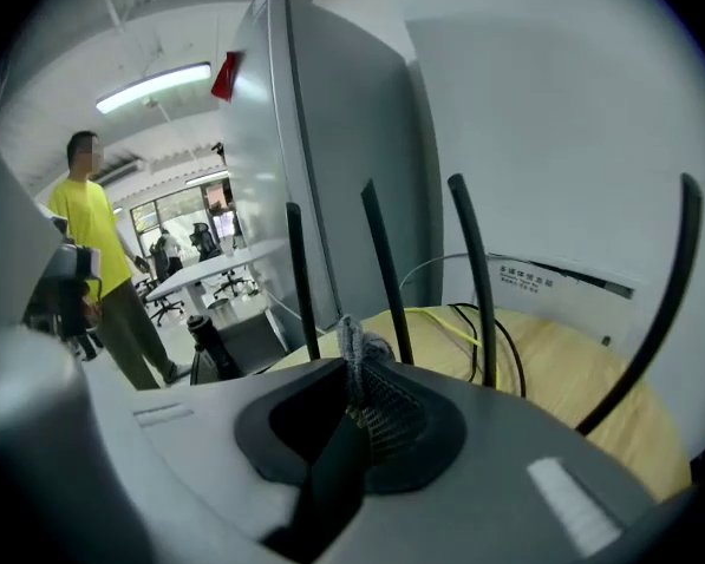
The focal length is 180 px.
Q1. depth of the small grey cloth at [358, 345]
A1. 10.7cm

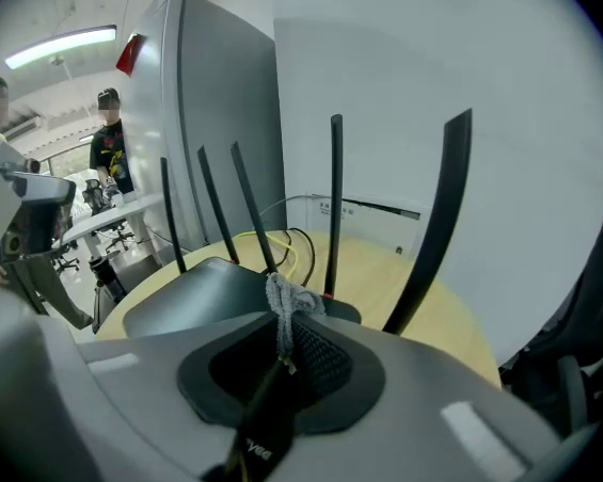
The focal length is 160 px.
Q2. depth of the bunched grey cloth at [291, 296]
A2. 11.0cm

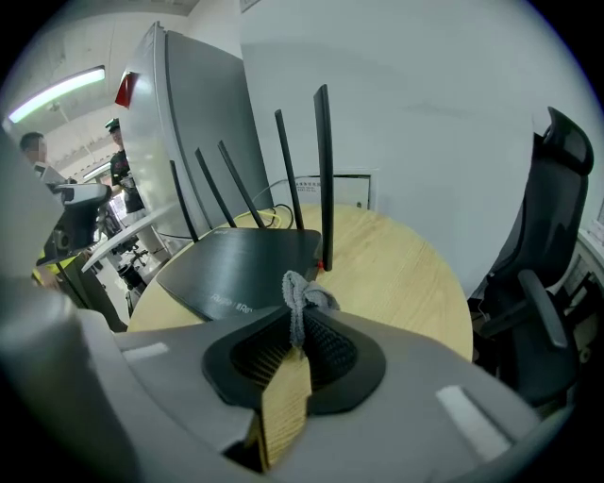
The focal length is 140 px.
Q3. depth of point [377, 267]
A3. 18.5cm

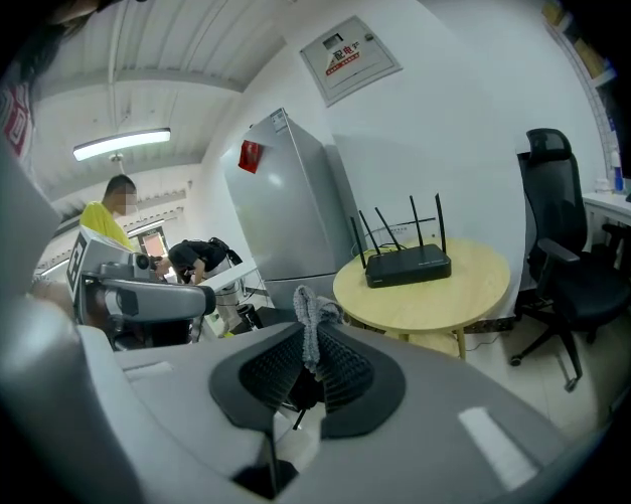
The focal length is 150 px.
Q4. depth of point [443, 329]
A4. 20.4cm

